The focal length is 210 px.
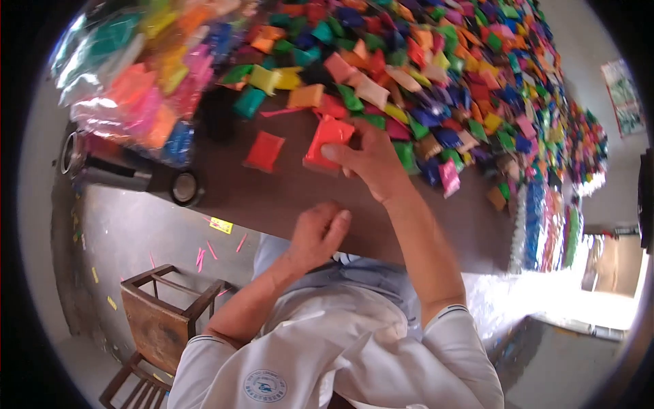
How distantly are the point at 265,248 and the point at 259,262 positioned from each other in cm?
4.1

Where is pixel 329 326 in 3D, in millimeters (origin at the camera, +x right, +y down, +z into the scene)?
(-13, 202, 294)

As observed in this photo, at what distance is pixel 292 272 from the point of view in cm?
29.7

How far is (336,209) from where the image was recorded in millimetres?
307

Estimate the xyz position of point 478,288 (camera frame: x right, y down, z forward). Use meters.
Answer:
(0.507, 0.313, 0.578)

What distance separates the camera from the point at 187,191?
0.290 metres

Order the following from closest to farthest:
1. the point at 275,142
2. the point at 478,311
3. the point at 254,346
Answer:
the point at 254,346 → the point at 275,142 → the point at 478,311

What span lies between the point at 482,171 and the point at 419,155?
7.61 inches

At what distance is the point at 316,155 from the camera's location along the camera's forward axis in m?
0.255

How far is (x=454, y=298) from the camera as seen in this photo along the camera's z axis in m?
0.288

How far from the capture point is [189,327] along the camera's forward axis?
0.468 metres

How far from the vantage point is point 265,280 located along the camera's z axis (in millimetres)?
301

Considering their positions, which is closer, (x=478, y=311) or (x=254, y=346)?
(x=254, y=346)

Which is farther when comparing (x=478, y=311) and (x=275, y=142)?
(x=478, y=311)

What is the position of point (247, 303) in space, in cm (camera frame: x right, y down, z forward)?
(-14.5, 16.3, 28.4)

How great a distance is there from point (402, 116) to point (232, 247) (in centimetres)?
92.9

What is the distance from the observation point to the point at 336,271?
457 millimetres

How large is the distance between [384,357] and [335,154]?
26.7 cm

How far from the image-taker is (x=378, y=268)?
19.87 inches

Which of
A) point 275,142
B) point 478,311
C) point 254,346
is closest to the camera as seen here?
point 254,346

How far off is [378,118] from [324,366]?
16.48 inches

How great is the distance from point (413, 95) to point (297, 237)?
1.156 feet
